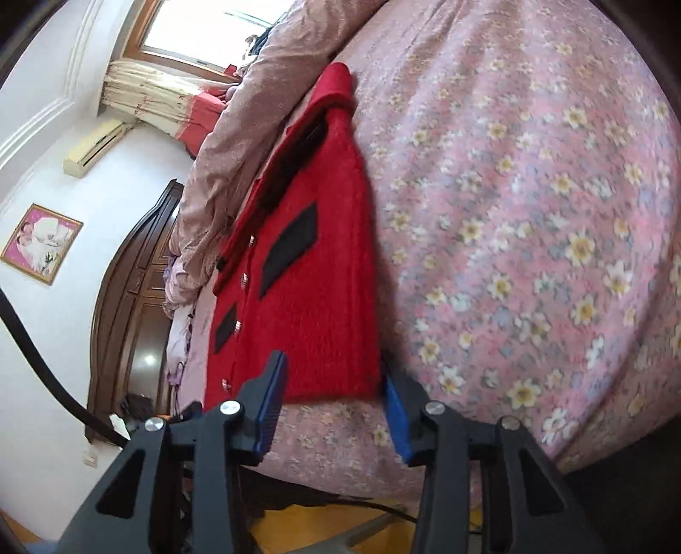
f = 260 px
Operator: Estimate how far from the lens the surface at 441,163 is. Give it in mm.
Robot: 109 millimeters.
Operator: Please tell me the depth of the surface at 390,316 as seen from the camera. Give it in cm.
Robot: 12.5 centimeters.
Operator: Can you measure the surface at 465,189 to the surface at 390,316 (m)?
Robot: 0.070 meters.
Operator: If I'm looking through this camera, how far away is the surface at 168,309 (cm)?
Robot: 128.9 centimeters.
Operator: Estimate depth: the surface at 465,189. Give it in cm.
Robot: 9.7 centimeters.
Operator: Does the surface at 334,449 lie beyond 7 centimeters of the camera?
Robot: Yes.
